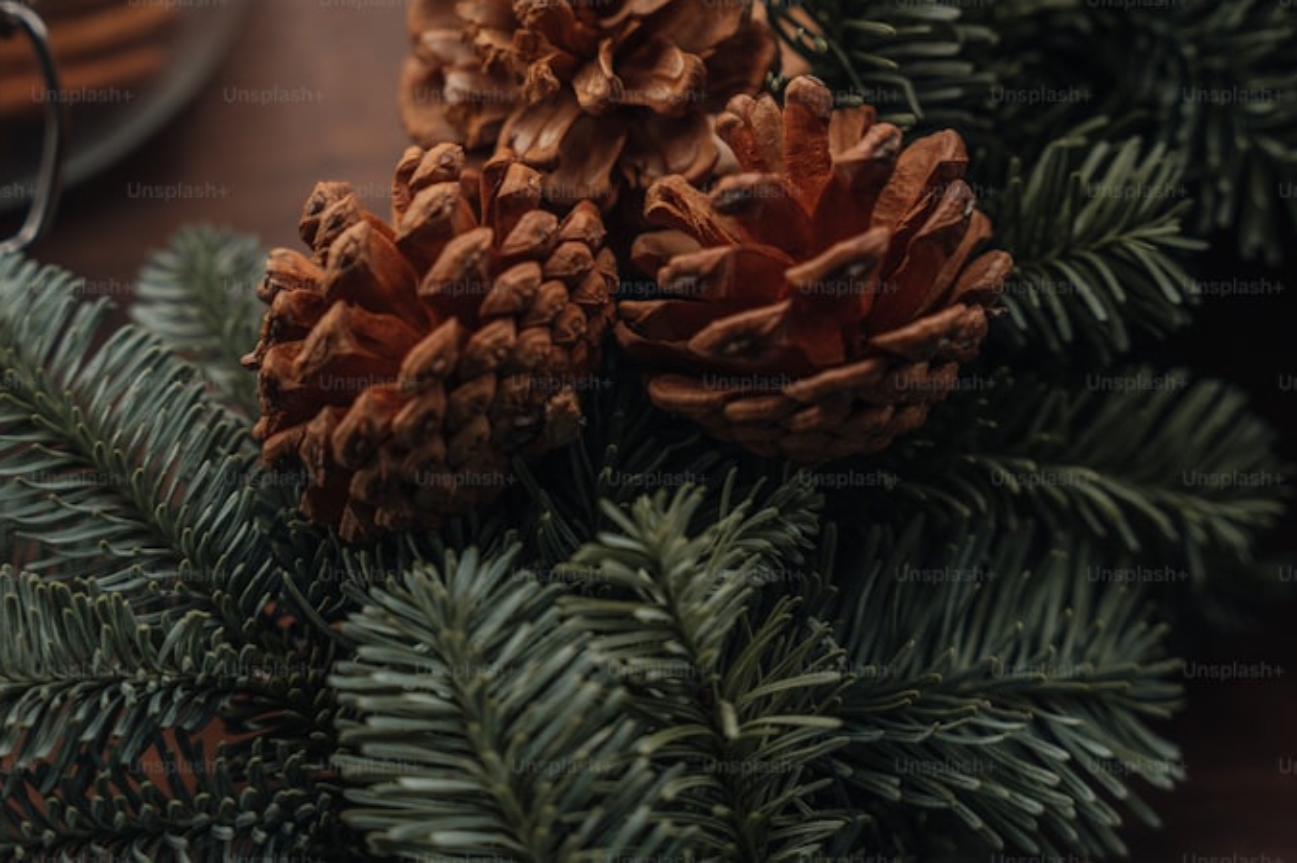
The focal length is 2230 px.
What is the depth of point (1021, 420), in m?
0.338
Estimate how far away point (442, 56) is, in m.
0.323
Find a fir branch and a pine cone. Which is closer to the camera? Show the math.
Fir branch: pixel (70, 422), depth: about 32.0 cm
Pine cone: pixel (814, 280), depth: about 28.5 cm
Compare the depths: 28.5 < 32.0
Answer: pine cone
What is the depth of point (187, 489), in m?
0.320
